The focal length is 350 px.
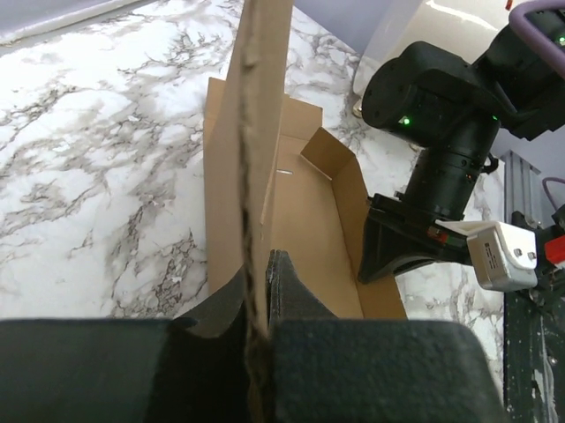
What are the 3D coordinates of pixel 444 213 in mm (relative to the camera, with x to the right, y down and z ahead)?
(140, -2, 305)

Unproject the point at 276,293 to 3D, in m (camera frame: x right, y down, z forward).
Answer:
(-0.002, 0.021, 0.095)

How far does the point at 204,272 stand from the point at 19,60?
1.046ft

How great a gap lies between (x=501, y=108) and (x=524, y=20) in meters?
0.061

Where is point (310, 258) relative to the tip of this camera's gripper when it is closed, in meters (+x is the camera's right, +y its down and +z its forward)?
(0.035, 0.029, 0.239)

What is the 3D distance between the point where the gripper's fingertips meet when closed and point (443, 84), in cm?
20.1

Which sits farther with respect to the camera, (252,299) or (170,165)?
(170,165)

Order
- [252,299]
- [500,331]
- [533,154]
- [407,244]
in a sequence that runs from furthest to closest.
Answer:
[533,154] → [500,331] → [407,244] → [252,299]

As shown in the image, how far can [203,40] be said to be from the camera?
1.772ft

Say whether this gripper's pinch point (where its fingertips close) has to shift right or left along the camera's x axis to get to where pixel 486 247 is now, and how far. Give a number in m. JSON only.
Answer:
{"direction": "right", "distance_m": 0.155}

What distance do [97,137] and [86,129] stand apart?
0.54 inches

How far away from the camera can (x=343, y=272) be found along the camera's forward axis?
0.402 meters

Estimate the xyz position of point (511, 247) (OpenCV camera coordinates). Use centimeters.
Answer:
(15.9, 2.2, 24.1)

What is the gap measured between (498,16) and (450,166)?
30.0 centimetres

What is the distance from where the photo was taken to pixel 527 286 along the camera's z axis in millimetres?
244

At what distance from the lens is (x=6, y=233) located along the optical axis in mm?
288

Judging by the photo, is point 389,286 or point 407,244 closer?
point 407,244

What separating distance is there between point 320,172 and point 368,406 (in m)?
0.457

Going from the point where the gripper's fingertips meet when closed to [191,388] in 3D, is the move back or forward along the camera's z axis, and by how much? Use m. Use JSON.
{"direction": "back", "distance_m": 0.109}

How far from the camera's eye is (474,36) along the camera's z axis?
457 millimetres

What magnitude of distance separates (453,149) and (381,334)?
30.5 centimetres

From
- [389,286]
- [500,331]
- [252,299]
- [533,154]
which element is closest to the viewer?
[252,299]

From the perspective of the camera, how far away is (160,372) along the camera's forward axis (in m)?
0.031

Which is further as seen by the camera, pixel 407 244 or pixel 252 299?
pixel 407 244

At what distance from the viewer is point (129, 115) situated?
406 mm

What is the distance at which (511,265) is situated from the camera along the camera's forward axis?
238 mm

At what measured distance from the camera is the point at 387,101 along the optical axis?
0.274 m
